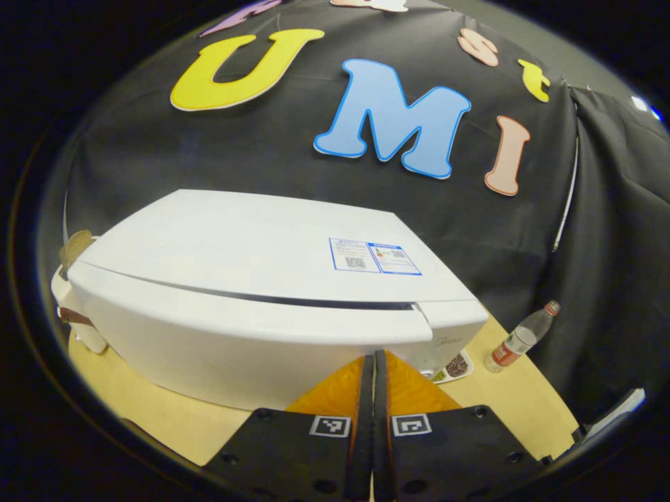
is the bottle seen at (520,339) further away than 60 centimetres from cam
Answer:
No.
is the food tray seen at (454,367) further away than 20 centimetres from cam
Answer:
Yes.
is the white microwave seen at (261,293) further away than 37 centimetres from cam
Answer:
No.
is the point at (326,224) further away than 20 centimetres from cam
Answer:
Yes.
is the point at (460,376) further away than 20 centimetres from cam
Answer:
Yes.
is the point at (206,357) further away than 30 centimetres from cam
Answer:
No.
